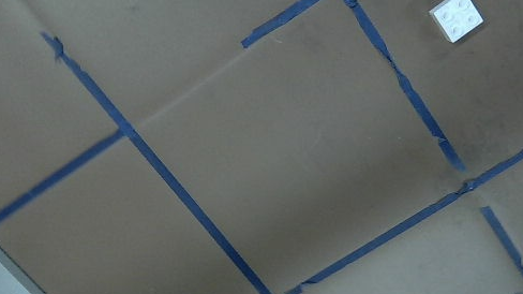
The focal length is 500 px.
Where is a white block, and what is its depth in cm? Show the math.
Location: (456, 15)
Edges: (446, 0), (468, 32)
Size in pixels = √((468 - 446)² + (32 - 0)²) = 39 px
True size ≈ 3.4 cm
Depth = focal length · true size / size in pixels = 500 · 3.4 / 39 = 43.6 cm
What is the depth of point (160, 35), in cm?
44.9
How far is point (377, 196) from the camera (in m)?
0.50
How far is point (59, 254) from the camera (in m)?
0.51
